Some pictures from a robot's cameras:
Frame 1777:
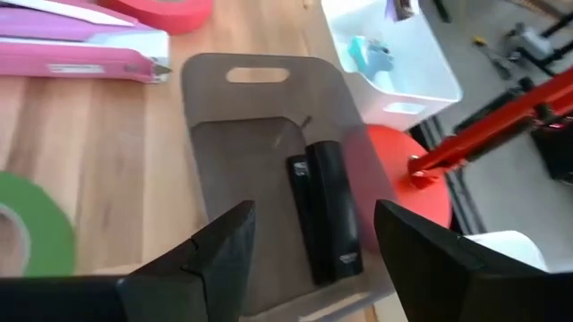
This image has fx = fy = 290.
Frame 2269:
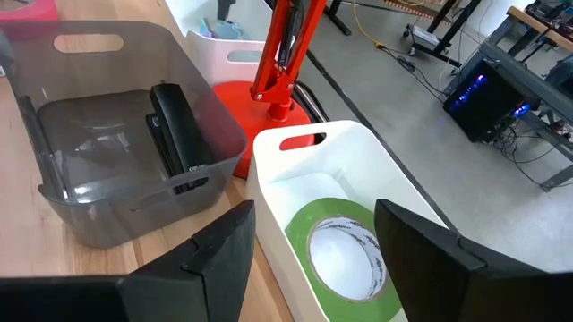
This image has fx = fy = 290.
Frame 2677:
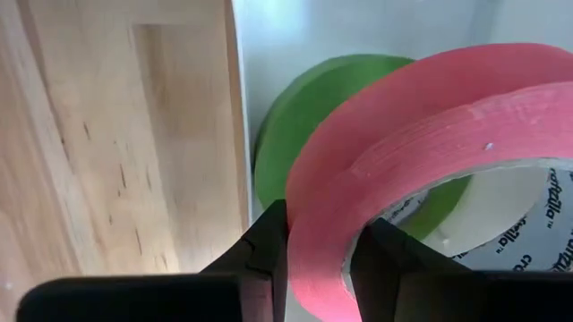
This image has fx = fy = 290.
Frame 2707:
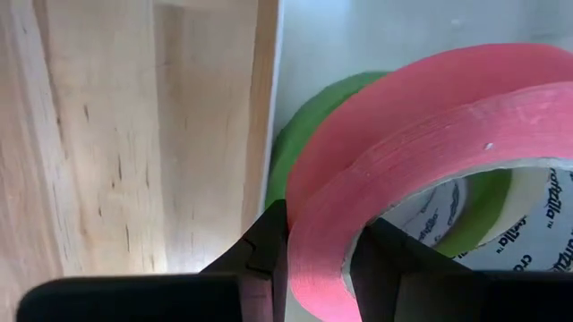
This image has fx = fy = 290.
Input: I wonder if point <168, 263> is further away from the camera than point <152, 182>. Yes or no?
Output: yes
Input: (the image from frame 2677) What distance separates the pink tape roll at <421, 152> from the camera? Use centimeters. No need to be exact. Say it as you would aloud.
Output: six centimetres
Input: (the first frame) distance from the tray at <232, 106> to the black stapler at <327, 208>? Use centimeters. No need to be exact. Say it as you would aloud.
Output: thirteen centimetres
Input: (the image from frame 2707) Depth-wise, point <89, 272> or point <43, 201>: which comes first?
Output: point <43, 201>
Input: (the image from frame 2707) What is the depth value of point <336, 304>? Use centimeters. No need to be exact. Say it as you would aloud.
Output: ten centimetres
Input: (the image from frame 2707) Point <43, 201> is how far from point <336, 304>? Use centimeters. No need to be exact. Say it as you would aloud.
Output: sixteen centimetres
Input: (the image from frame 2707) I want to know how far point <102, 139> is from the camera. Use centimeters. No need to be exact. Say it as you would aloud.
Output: fourteen centimetres
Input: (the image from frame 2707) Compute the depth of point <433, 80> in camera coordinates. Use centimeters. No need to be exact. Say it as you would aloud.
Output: seven centimetres
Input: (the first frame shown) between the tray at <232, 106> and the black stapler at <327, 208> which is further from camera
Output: the tray
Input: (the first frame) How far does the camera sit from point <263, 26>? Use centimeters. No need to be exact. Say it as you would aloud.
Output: thirty-seven centimetres
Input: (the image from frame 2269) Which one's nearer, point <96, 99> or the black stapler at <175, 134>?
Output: the black stapler at <175, 134>
